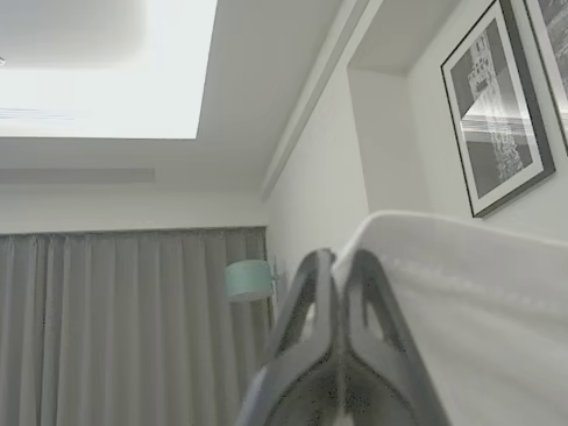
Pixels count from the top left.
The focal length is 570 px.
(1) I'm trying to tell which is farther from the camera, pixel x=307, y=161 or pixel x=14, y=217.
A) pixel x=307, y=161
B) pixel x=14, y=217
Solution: B
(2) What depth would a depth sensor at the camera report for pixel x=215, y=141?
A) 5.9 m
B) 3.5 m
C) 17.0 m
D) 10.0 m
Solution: B
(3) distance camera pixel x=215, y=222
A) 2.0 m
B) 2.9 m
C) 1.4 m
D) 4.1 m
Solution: D
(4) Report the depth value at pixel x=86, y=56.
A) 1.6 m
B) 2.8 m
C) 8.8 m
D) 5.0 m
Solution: B
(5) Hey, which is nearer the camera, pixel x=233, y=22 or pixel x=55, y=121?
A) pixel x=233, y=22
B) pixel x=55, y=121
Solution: A
